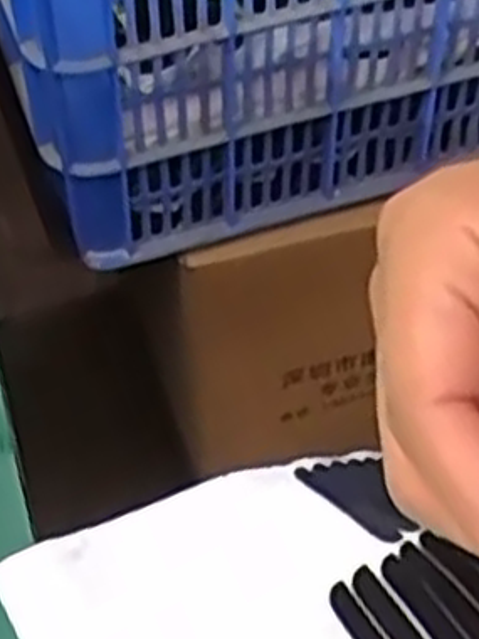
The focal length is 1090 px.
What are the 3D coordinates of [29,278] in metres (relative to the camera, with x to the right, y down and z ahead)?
(-0.261, -0.051, 1.342)

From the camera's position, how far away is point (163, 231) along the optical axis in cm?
79.4

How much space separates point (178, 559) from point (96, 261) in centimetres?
50.8

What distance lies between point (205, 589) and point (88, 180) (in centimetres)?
46.9

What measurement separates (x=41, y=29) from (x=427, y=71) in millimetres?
285

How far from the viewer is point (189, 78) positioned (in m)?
0.70

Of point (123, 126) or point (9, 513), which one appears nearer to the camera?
point (9, 513)

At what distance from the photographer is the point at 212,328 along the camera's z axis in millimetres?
860

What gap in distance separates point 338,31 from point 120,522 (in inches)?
19.65

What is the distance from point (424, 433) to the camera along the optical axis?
0.21 meters

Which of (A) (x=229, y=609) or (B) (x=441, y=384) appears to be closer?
(B) (x=441, y=384)

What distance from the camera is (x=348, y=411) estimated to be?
101.2 cm

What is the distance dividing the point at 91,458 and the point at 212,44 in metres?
0.50

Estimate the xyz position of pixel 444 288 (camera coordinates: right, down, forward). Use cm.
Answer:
(4.0, -0.6, 21.4)

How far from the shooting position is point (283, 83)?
736 mm

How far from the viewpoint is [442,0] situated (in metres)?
0.73

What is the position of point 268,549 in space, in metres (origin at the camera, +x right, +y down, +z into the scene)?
(0.007, 0.061, 0.302)

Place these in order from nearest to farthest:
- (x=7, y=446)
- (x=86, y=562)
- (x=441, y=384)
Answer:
(x=441, y=384), (x=86, y=562), (x=7, y=446)

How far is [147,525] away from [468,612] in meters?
0.09

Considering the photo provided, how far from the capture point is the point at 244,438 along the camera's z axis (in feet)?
3.34

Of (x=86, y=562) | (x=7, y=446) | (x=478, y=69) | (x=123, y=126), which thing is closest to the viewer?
(x=86, y=562)

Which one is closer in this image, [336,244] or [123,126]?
[123,126]

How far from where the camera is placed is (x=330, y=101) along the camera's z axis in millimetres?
759
